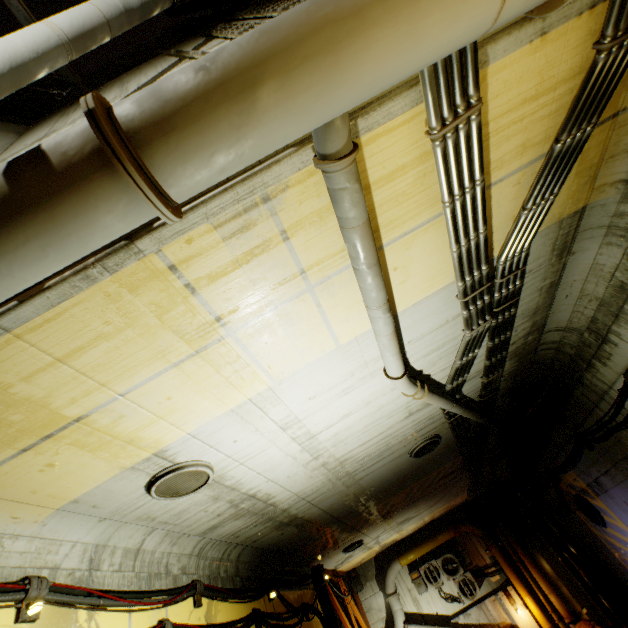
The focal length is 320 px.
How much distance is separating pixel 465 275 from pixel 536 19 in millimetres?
2178

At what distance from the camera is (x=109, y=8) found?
17.5ft

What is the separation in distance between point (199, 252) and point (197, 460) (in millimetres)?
3051

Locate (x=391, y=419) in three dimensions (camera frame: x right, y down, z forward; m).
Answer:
(1.41, 1.91, 5.80)

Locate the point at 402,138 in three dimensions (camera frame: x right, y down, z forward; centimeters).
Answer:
(69, -136, 249)

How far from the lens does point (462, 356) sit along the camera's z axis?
16.2ft

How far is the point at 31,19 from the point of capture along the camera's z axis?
6853mm

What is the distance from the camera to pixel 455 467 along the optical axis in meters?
10.1

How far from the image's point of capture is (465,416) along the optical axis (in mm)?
6497

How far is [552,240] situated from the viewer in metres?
4.17

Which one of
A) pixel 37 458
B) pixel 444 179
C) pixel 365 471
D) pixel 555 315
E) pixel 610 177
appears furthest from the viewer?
pixel 365 471

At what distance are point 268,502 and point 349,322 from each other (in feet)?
14.5

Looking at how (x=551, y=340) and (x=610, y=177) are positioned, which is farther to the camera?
(x=551, y=340)

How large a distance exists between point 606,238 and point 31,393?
669 cm

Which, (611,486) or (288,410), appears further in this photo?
(611,486)

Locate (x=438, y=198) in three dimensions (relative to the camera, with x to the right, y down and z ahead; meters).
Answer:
(1.17, -1.08, 3.00)

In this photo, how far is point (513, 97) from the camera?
2.64 meters

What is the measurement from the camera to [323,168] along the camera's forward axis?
7.05ft

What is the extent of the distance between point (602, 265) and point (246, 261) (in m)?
5.09

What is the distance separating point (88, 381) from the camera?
2.77m

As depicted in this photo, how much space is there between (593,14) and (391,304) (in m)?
2.79

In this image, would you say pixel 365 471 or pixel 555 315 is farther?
pixel 365 471

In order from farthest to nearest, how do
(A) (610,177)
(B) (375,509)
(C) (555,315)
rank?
1. (B) (375,509)
2. (C) (555,315)
3. (A) (610,177)
